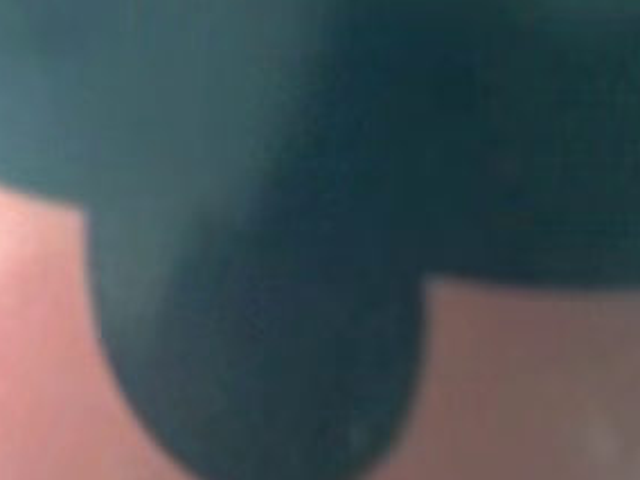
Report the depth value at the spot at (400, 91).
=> Its depth is about 6 centimetres.
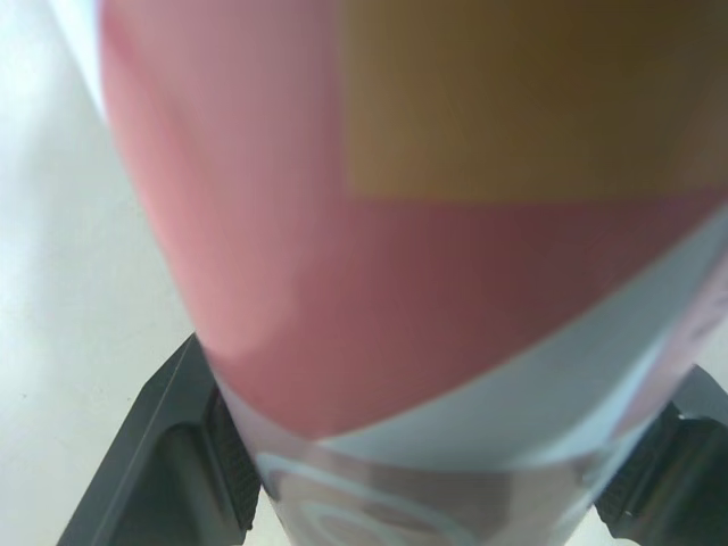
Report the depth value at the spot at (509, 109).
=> Its depth is about 4 centimetres.
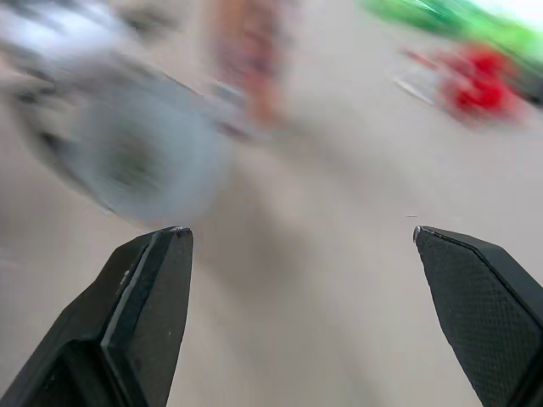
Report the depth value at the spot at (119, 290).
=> Its depth is about 6 centimetres.
